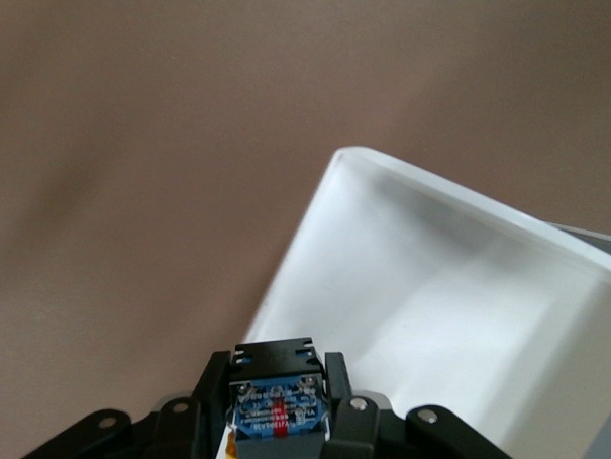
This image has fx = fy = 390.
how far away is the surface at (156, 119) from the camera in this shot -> about 367 mm
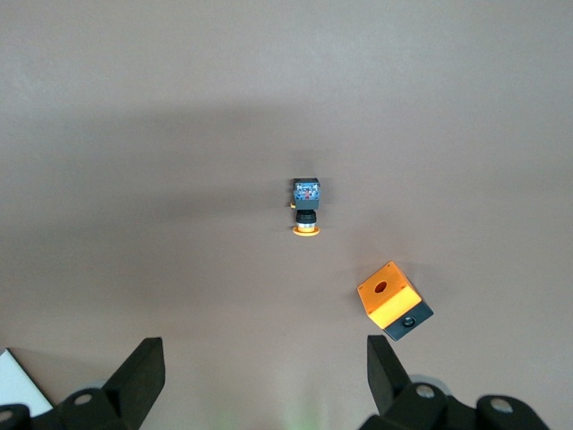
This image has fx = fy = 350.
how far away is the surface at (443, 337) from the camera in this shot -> about 597 mm
